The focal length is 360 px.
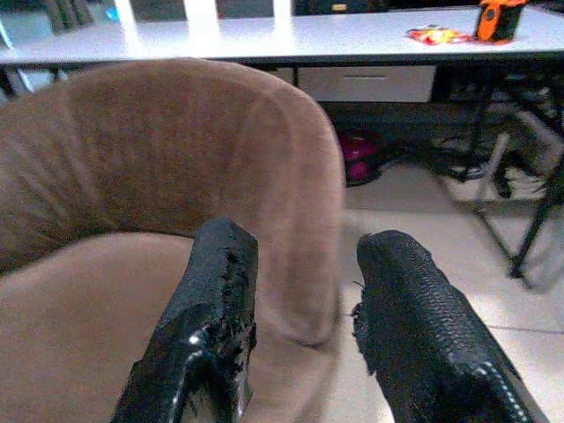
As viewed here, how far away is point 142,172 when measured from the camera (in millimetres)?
786

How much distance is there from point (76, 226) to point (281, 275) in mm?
575

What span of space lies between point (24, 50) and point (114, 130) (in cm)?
57.1

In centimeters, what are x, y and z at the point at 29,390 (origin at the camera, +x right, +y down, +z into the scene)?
(-37.8, 26.9, 52.8)

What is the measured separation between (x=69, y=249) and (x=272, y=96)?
59.0 centimetres

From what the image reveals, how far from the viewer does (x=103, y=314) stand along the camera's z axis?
0.631 meters

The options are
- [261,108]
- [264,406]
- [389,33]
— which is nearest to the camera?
[264,406]

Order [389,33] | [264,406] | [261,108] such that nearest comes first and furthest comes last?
1. [264,406]
2. [261,108]
3. [389,33]

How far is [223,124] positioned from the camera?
0.709m

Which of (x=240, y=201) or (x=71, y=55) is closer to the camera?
(x=240, y=201)

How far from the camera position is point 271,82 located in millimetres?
701

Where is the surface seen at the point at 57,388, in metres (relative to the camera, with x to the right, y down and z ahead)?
(-0.337, 0.266, 0.527)

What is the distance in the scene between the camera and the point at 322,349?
0.591 meters

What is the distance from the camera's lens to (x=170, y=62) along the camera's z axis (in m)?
0.789

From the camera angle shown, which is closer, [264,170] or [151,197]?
[264,170]

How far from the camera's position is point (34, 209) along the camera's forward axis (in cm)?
77.1

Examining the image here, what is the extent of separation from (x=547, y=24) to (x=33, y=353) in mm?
1352

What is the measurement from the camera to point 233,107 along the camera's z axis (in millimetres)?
699

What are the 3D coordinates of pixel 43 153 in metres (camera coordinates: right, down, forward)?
(-0.519, -0.118, 0.763)

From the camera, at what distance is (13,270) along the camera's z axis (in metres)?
0.782

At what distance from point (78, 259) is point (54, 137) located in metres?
0.271

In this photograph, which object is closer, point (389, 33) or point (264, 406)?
point (264, 406)

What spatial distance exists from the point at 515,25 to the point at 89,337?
3.449ft
